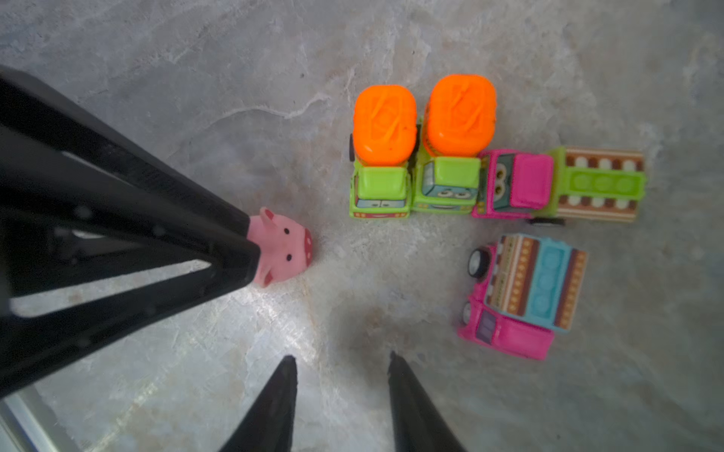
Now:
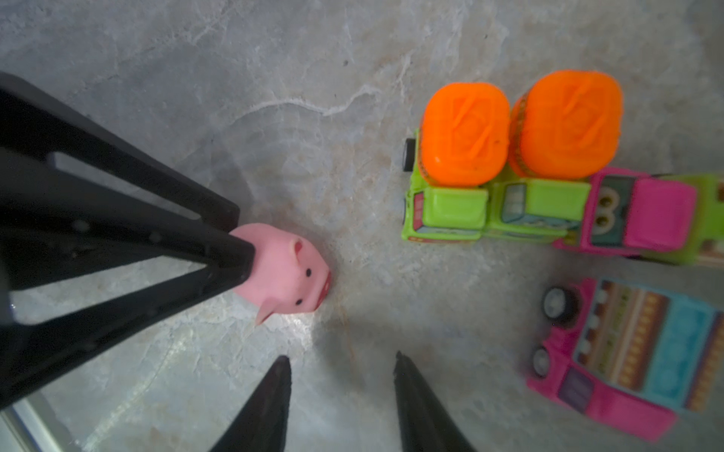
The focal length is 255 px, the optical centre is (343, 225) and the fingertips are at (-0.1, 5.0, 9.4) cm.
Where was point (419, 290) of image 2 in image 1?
[368, 261]
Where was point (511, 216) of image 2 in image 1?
[426, 188]
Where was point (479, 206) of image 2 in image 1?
[398, 180]
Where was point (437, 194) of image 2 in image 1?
[366, 172]
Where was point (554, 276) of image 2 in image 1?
[477, 242]
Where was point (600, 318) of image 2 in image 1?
[498, 265]
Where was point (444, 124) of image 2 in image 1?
[365, 117]
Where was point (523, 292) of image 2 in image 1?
[453, 257]
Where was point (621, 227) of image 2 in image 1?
[508, 192]
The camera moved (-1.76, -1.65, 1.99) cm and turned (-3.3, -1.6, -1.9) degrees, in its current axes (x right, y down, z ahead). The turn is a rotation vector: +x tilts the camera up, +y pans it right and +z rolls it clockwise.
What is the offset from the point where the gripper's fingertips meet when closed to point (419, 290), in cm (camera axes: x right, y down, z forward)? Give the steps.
Match in image 1: (368, 261)
Lens distortion: small
Without the rotation = (368, 261) rotated by (3.3, 1.6, 1.9) degrees = (374, 247)
Shift in x = 374 − 419 = -45 px
Pixels from centre = 374 − 343 = 31 px
Depth = (focal length × move right − pixels from centre × move ahead) ÷ shift = (255 × (-1.76) − 31 × 1.99) ÷ (-45) = (-448.8 − 61.69) ÷ (-45) = -510.49 ÷ (-45) = 11.3 cm
Right of the camera ≈ 3.5 cm
Down from the camera ≈ 2.7 cm
Offset = (right, down, depth) − fingertips = (3.5, 2.7, 11.3) − (-0.1, 5.0, 9.4) = (3.6, -2.3, 1.9) cm
Is that point where the fingertips would close? no
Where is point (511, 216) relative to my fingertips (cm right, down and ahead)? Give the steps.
Match in image 1: (426, 188)
Lens distortion: small
Without the rotation = (426, 188) rotated by (3.3, 1.6, 1.9) degrees = (436, 175)
Shift in x = 436 − 511 = -75 px
Pixels from centre = 436 − 343 = 93 px
Depth = (focal length × move right − pixels from centre × move ahead) ÷ shift = (255 × (-1.76) − 93 × 1.99) ÷ (-75) = (-448.8 − 185.07) ÷ (-75) = -633.87 ÷ (-75) = 8.5 cm
Right of the camera = (x − centre x) × depth ÷ focal length = (511 − 343) × 8.5 ÷ 255 = 5.6 cm
Down from the camera = (y − centre y) × depth ÷ focal length = (216 − 225) × 8.5 ÷ 255 = -0.3 cm
Offset = (right, down, depth) − fingertips = (5.6, -0.3, 8.5) − (-0.1, 5.0, 9.4) = (5.7, -5.3, -0.9) cm
Is that point where the fingertips would close? no
